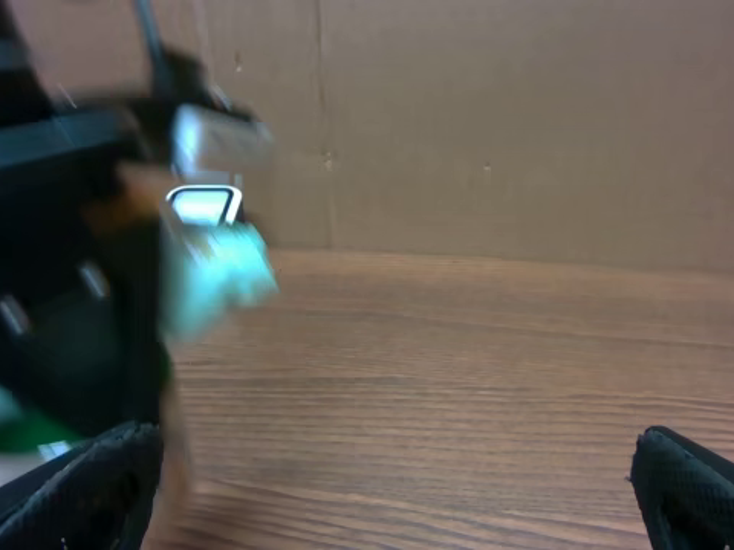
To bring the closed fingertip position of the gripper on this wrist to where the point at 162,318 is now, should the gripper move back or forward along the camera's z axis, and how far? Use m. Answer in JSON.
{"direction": "forward", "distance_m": 0.069}

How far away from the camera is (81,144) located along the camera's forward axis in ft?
0.436

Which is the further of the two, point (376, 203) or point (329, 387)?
point (376, 203)

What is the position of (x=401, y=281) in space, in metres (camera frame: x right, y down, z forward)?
(0.040, 0.008, 0.570)

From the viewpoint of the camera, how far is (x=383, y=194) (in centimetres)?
61.1

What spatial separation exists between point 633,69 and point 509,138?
0.465 feet

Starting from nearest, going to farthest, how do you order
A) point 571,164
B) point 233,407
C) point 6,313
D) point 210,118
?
point 6,313 < point 210,118 < point 233,407 < point 571,164

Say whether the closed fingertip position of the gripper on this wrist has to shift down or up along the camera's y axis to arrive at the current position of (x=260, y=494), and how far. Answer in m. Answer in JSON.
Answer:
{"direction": "down", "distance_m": 0.102}

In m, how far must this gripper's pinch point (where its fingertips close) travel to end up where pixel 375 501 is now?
0.233

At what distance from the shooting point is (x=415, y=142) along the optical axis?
0.576 metres

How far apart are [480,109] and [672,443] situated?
51.6cm

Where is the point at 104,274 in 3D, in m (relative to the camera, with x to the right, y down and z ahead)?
(-0.074, 0.000, 0.145)

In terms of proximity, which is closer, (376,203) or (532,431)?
(532,431)

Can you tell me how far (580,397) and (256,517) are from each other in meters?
0.252

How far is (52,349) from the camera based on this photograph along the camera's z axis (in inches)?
5.57

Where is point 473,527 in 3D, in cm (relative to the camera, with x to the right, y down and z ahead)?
(6.2, 14.7, 28.4)

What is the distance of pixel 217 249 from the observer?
177mm

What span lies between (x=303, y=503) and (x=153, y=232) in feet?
0.705

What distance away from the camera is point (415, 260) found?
2.043 ft

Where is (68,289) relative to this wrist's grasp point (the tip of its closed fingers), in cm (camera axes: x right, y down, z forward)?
(-8.7, -3.1, 4.5)

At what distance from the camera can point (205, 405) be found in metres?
0.387

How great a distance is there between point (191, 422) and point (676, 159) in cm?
54.9

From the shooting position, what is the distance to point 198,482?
323mm

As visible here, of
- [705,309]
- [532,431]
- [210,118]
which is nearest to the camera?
[210,118]

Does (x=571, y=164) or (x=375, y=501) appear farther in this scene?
(x=571, y=164)

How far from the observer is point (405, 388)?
0.398m

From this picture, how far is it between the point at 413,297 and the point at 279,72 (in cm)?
29.9
